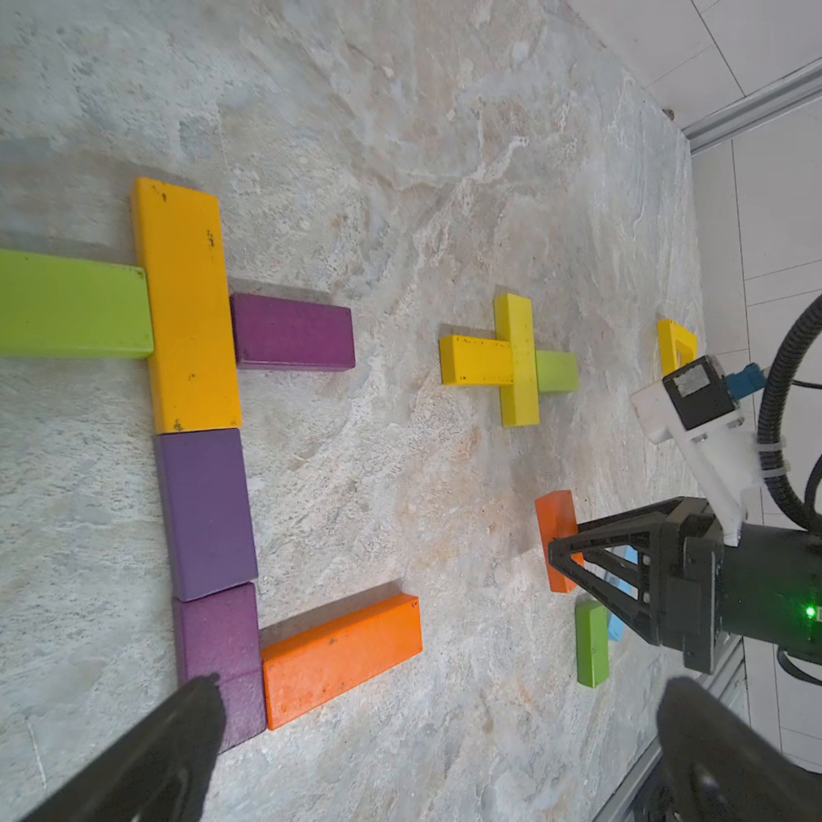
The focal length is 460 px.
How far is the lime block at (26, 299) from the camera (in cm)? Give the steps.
Real size ≈ 3.1 cm
Edges: (25, 356), (27, 252)
Size in the image = √((27 - 25)² + (356 - 252)²) = 104 px
Distance from the camera = focal length × real size / size in the image = 460 × 3.1 / 104 = 13.7 cm
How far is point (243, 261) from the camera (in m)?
0.21
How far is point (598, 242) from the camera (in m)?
0.45
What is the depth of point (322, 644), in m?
0.21
